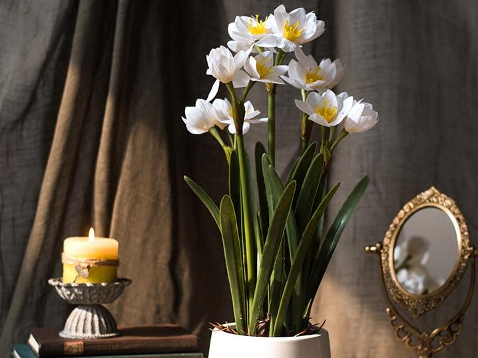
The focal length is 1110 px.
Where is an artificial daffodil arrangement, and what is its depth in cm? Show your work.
Location: (265, 196)
Opposite edges: (275, 335), (278, 7)
Size in the image = √((278 − 275)² + (335 − 7)²) = 328 px
True size ≈ 35.1 cm
Distance = focal length × true size / size in the image = 1110 × 35.1 / 328 = 118.8 cm
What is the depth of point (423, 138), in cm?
147.5
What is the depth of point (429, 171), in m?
1.48
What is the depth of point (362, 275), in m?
1.48
